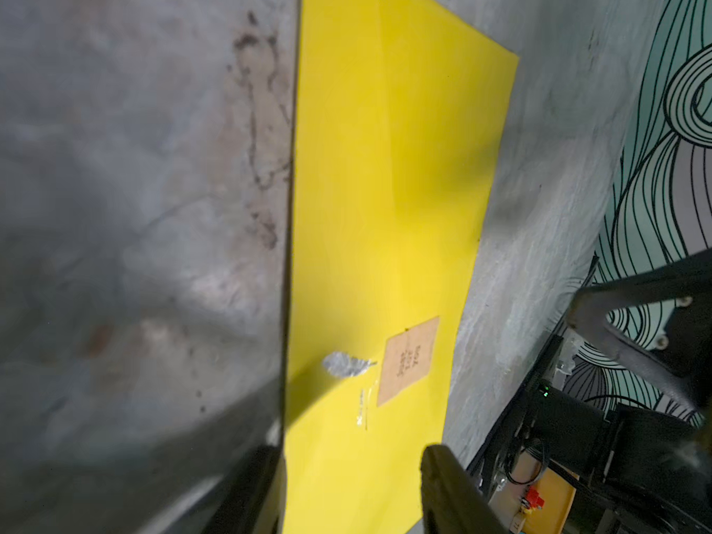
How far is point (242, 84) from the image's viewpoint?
63 mm

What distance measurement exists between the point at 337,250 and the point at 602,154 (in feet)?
1.151

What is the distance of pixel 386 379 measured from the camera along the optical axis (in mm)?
138

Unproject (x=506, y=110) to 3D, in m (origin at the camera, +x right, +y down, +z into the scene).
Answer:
(0.063, -0.061, 0.148)

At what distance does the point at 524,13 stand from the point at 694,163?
47.1cm

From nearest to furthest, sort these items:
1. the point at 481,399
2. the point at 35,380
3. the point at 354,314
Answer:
the point at 35,380, the point at 354,314, the point at 481,399

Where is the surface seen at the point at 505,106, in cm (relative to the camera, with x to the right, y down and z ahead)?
(6.2, -6.3, 14.7)

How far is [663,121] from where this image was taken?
445 millimetres

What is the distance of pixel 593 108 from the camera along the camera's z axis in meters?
0.260

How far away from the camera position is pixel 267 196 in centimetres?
7.4

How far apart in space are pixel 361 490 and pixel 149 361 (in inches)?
4.60

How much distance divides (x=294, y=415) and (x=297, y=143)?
7.0 centimetres

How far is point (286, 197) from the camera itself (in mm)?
78

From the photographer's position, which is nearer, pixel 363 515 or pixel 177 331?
pixel 177 331

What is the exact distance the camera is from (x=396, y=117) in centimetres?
9.6

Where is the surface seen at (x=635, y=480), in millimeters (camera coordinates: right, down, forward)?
(228, 163, 294)

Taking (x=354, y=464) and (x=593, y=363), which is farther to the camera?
(x=593, y=363)

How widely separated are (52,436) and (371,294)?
0.080 metres

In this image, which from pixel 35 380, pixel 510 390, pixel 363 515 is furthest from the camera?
pixel 510 390

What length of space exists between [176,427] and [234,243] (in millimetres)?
39

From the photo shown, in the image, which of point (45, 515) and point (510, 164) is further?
point (510, 164)

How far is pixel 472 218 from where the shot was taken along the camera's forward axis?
0.153 m

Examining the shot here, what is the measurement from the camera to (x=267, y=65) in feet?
0.215
